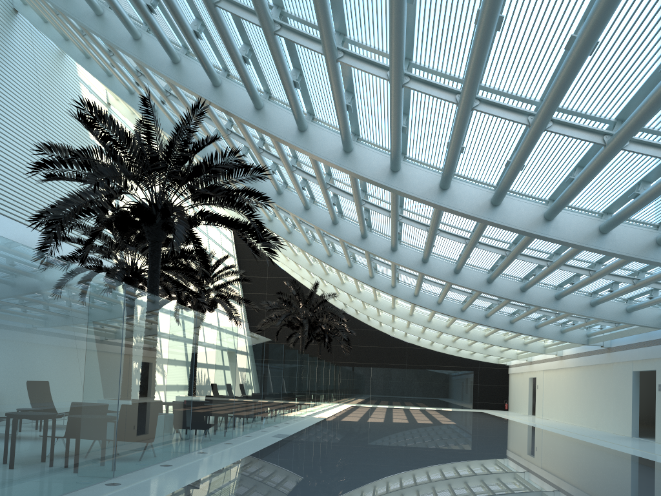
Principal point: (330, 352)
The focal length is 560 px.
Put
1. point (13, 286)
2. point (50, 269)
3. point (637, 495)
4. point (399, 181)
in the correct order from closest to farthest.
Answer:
point (13, 286) → point (50, 269) → point (637, 495) → point (399, 181)

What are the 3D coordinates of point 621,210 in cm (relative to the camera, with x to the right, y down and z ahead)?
(458, -224, 885)

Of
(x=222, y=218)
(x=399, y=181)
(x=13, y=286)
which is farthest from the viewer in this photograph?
(x=222, y=218)

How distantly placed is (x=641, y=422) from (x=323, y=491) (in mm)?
25973

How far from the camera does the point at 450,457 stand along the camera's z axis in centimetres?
1183

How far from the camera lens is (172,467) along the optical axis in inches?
344

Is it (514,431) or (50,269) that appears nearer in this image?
(50,269)

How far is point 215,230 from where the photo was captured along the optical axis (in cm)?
3788

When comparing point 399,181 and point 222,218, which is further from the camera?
point 222,218

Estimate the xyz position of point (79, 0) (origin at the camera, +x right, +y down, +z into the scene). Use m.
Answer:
(-4.99, -6.98, 11.18)

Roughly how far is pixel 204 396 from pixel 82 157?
4.77 m

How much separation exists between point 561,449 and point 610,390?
824 cm

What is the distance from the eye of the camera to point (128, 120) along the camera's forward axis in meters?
26.0

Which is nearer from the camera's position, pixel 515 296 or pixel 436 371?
pixel 515 296

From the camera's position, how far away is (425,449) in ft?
43.0

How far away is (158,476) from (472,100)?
651 cm

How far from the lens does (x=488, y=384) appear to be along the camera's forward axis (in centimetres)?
4001

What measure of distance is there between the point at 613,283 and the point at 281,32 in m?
10.6

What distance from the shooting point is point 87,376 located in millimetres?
6841

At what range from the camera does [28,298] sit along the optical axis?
5.69 meters

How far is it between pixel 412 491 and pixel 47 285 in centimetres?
523

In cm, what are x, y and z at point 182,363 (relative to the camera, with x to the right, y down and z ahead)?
(-261, 20, 990)

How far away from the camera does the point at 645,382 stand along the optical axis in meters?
27.9
